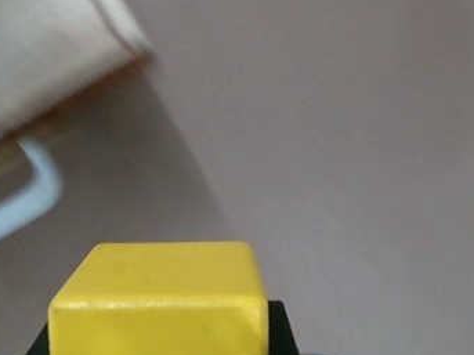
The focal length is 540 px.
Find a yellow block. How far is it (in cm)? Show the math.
Pixel: (160, 326)
Endpoints: (51, 351), (267, 351)
Apparent size = 267 - 51 = 216 px
Physical size ~ 4.8 cm
Distance from the camera = focal length * physical size / apparent size = 540 * 4.8 / 216 = 12.0 cm
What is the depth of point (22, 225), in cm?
42.1
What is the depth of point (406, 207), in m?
0.42
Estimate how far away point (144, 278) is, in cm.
12.9
